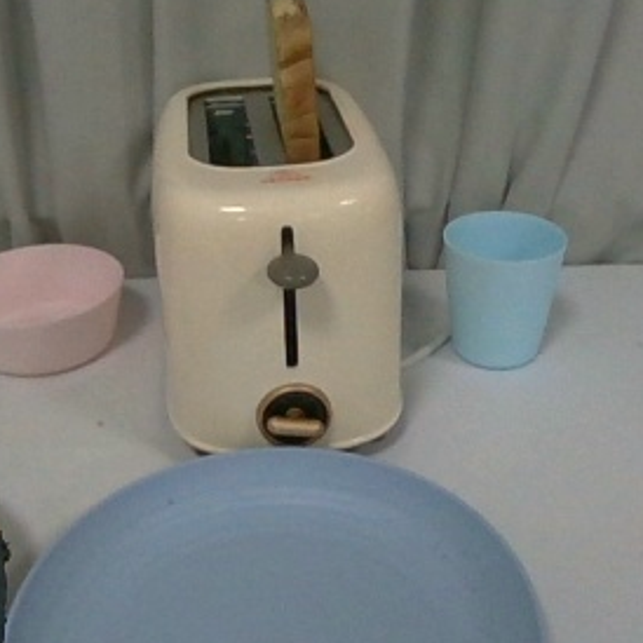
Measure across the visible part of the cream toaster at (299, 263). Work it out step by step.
True size ≈ 12.7 cm
Edge pixels: (157, 268), (401, 260)
Apparent size = √((401 - 157)² + (268 - 260)²) = 244 px
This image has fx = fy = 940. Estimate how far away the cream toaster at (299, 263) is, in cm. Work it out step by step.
Distance = focal length · true size / apparent size = 940 · 12.7 / 244 = 48.9 cm
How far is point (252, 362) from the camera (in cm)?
48.7
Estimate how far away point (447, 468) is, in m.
0.526
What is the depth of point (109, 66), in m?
0.611
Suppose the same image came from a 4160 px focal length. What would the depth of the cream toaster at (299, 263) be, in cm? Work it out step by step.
Distance = focal length · true size / apparent size = 4160 · 12.7 / 244 = 216.5 cm
